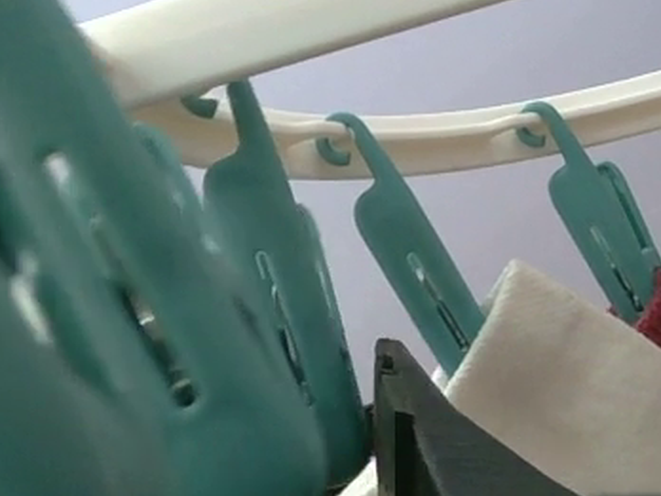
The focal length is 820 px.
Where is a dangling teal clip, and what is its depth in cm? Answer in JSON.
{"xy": [593, 198], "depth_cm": 24.2}
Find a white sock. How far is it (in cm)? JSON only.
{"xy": [614, 419], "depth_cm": 19.1}
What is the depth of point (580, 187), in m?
0.24
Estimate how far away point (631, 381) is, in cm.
19.3
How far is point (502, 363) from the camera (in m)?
0.18
